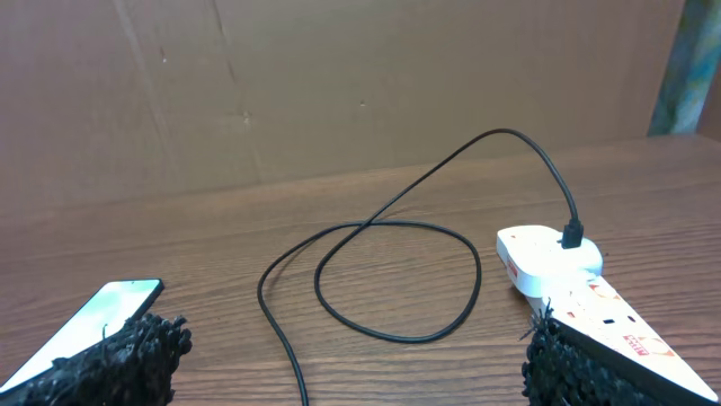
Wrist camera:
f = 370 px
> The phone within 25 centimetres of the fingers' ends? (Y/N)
N
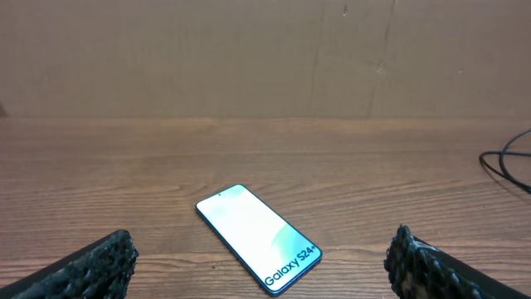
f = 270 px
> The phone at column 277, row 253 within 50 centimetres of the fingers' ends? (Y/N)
Y
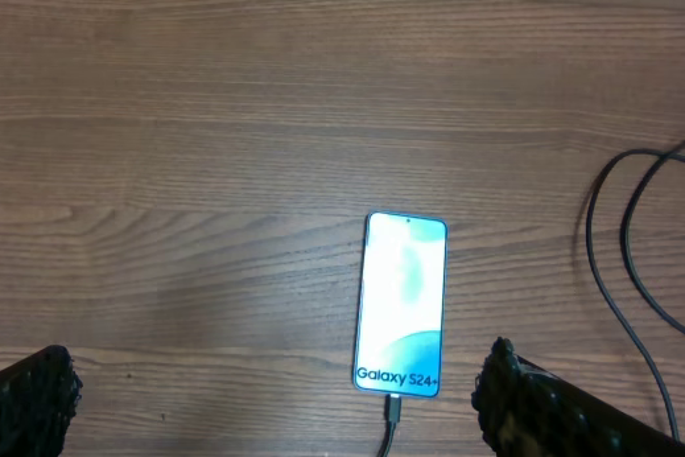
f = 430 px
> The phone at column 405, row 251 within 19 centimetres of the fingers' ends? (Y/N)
N
